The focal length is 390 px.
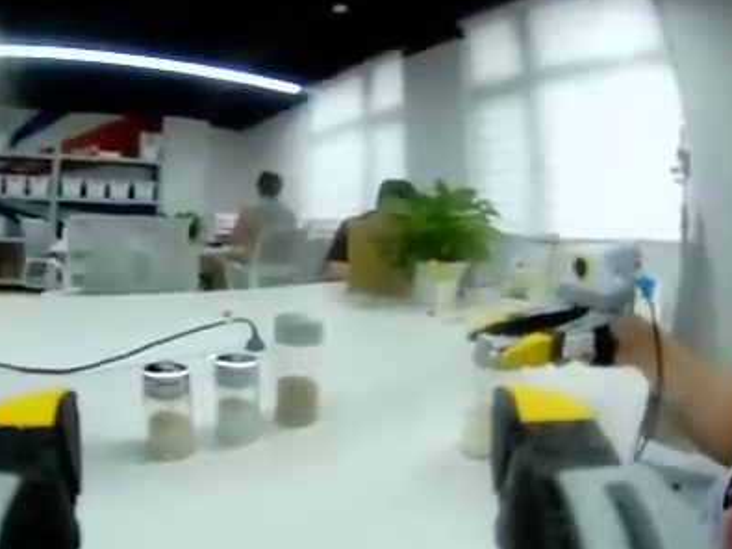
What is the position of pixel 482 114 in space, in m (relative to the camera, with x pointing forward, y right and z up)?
(2.736, 0.953, 1.192)

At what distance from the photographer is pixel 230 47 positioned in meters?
3.366

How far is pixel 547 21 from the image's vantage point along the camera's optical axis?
2172 mm

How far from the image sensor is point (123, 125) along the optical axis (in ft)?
13.787

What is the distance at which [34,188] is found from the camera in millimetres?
3391

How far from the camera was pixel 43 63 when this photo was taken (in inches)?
112.48

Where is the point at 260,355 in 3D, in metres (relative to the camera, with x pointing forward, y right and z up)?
(0.651, -0.180, -0.144)

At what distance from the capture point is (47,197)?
3509 mm

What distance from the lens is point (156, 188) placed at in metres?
4.476

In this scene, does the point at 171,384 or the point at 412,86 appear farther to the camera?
the point at 412,86

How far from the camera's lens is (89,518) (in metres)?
0.197

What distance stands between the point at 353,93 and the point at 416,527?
4114 millimetres

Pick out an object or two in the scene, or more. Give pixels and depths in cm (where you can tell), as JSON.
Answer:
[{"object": "potted plant", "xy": [441, 238], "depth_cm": 112.8}, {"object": "black cable", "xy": [108, 362]}]

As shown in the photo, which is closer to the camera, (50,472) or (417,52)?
(50,472)

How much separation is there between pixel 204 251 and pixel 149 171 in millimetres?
2309

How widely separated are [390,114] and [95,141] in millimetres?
3852

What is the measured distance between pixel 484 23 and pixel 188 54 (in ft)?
10.066

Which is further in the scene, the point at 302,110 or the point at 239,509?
the point at 302,110
